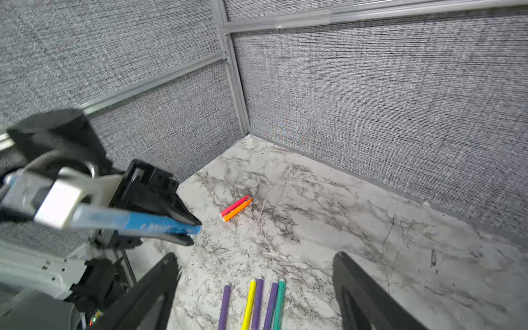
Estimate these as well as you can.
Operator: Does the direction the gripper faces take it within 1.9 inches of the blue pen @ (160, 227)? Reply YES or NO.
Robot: NO
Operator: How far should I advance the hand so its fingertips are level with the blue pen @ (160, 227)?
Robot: 3.1 inches
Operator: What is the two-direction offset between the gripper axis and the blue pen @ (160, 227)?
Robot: left by 4.0 inches; down by 2.2 inches
